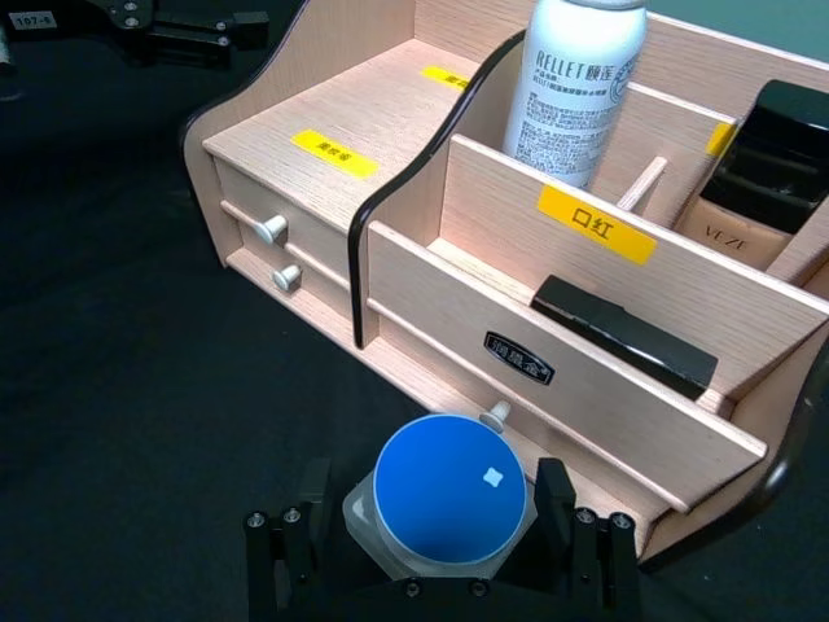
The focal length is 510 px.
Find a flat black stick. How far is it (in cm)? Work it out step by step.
Location: (622, 337)
Opposite edges: (540, 288), (710, 382)
Size in pixels = sqrt((710 - 540)**2 + (382 - 288)**2) = 194 px
Real size ~ 7.5 cm
Distance = focal length * real size / size in pixels = 510 * 7.5 / 194 = 19.7 cm
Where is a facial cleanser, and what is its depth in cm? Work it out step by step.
Location: (577, 78)
Opposite edges: (521, 62), (623, 99)
Size in pixels = sqrt((623 - 521)**2 + (99 - 62)**2) = 109 px
Real size ~ 4.3 cm
Distance = focal length * real size / size in pixels = 510 * 4.3 / 109 = 20.1 cm
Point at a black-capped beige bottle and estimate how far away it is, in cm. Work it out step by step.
Location: (758, 170)
Opposite edges: (728, 147), (820, 205)
Size in pixels = sqrt((820 - 728)**2 + (205 - 147)**2) = 109 px
Real size ~ 3.8 cm
Distance = focal length * real size / size in pixels = 510 * 3.8 / 109 = 17.8 cm
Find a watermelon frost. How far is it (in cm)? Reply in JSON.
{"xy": [447, 498], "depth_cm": 17.5}
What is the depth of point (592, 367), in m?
0.174
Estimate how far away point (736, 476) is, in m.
0.160
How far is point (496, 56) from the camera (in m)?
0.229
